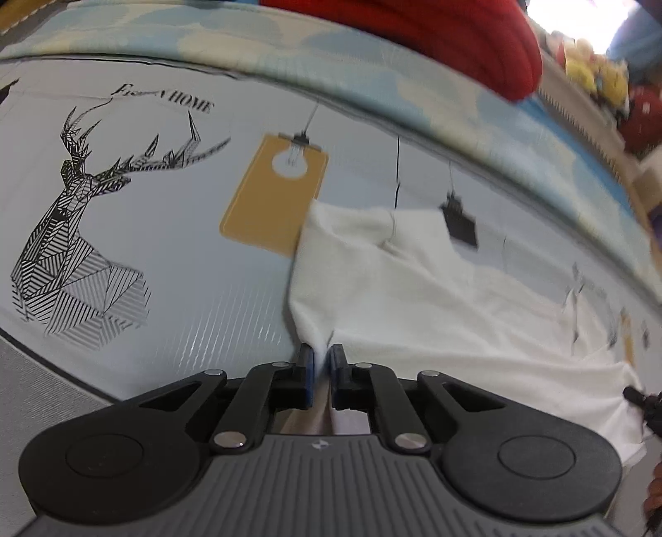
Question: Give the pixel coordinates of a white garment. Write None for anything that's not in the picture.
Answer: (413,298)

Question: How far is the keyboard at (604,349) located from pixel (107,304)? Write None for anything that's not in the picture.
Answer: None

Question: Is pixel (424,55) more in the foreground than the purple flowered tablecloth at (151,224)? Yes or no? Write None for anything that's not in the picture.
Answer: None

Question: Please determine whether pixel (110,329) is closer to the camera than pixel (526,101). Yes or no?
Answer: Yes.

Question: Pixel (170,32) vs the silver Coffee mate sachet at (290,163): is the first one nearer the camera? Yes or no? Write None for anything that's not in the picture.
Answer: None

